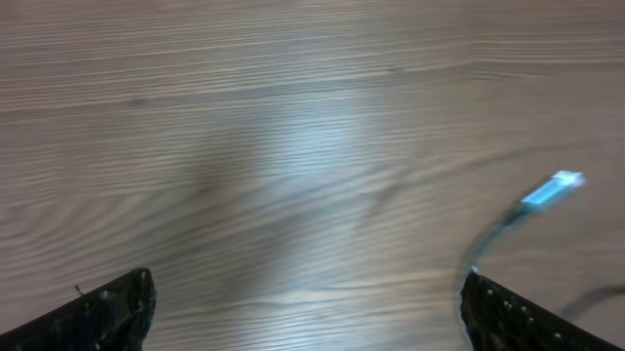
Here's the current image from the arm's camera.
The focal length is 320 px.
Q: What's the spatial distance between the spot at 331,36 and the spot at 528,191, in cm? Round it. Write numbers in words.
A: Twenty-eight centimetres
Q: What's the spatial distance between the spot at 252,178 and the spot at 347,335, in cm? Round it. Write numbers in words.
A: Nineteen centimetres
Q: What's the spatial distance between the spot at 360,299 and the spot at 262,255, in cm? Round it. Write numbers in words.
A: Twelve centimetres
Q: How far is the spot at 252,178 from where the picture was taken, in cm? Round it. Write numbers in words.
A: Thirty-two centimetres
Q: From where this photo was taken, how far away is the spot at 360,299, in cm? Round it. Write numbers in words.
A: Thirty-four centimetres
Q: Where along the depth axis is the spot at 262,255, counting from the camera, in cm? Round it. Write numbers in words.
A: Thirty-two centimetres
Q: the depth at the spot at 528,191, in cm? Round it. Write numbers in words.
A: Thirty-six centimetres
